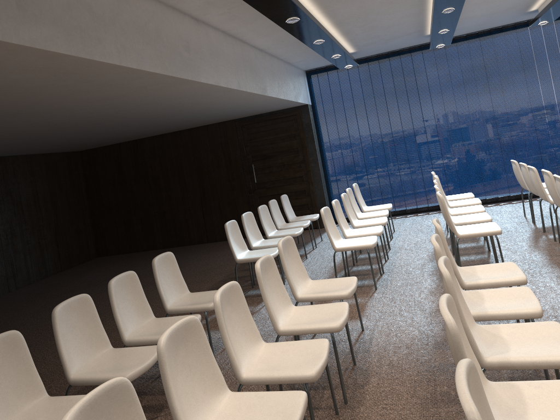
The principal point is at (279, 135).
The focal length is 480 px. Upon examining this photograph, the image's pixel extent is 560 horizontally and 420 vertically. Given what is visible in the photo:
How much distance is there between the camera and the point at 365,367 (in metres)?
3.40

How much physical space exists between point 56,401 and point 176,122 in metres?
6.05

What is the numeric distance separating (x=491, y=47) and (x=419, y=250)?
437cm

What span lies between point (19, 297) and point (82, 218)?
2.78m

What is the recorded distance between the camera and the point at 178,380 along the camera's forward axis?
216cm

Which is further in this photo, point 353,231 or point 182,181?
point 182,181

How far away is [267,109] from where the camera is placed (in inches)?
355

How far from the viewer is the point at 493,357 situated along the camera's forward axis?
2265mm

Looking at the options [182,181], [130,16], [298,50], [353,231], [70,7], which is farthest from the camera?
[182,181]

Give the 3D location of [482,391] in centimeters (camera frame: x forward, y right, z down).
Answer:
(147, 62, 78)

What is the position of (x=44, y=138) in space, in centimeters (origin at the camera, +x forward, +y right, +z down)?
(736, -362, 4)

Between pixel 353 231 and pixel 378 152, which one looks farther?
pixel 378 152

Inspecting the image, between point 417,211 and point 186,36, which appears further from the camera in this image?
point 417,211

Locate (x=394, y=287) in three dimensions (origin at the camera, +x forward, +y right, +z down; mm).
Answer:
(5048, 1207, 1595)

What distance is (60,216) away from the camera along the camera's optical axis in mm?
10055

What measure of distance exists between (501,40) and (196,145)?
628 cm

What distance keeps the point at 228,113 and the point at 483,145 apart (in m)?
4.68

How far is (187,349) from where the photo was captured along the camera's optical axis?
230cm

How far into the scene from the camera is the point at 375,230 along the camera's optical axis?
591 cm

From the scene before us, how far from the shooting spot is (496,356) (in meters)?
2.27

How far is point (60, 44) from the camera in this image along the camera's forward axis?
301 cm

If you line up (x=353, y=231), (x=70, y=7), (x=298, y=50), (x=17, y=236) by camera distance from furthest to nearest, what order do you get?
(x=17, y=236), (x=298, y=50), (x=353, y=231), (x=70, y=7)

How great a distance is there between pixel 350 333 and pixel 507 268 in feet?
4.52
